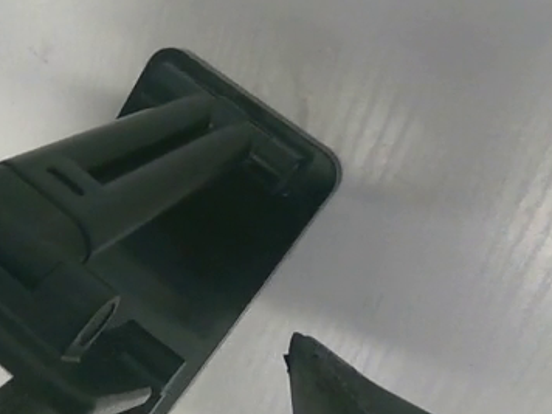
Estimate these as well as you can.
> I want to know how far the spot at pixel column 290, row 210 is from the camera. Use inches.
Around 7.1 in.
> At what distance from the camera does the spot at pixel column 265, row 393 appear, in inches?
Looks like 7.9 in.
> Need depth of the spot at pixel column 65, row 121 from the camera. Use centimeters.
Looks like 20.7 cm.
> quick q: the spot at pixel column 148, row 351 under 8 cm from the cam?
no
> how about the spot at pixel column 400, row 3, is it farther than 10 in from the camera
no
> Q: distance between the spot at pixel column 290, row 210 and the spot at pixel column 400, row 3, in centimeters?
Estimated: 6.3 cm.
